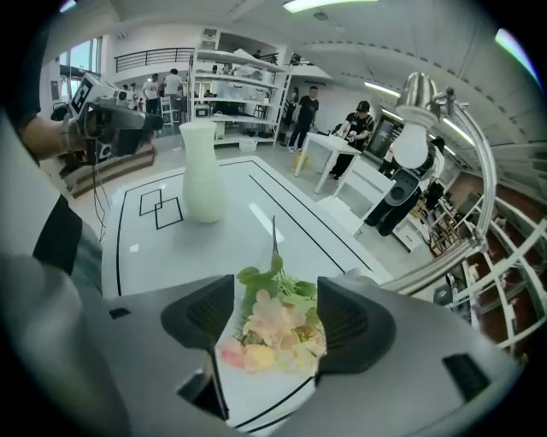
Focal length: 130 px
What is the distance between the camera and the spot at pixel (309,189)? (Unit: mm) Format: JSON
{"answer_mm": 2088}
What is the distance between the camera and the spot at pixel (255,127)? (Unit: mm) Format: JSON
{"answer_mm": 3164}
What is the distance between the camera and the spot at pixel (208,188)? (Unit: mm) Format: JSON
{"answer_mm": 223}
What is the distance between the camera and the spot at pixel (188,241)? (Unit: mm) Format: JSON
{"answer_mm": 244}
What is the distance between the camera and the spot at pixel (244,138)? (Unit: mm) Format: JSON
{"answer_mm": 2552}
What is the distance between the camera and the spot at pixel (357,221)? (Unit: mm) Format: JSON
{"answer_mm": 1015}
